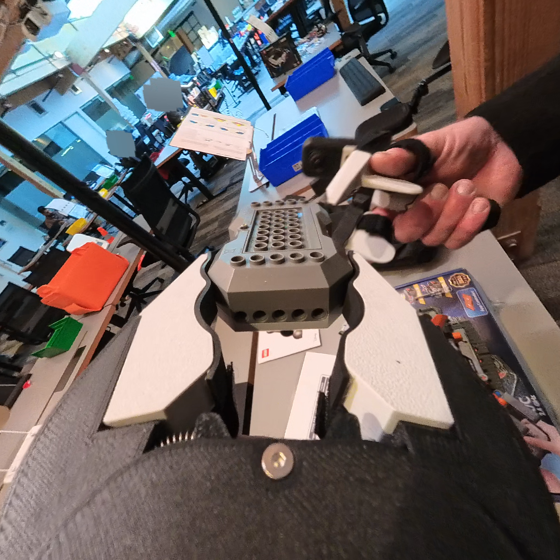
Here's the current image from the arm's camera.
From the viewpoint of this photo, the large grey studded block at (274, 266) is 0.106 metres away.
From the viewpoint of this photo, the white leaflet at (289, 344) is 0.646 metres away.
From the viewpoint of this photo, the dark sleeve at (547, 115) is 0.215 metres away.
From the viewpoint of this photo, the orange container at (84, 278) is 1.640 metres away.
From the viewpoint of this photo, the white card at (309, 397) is 0.545 metres away.
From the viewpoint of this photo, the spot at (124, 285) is 1.770 metres away.
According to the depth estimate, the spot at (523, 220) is 0.993 metres from the camera.
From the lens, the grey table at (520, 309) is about 0.435 metres away.
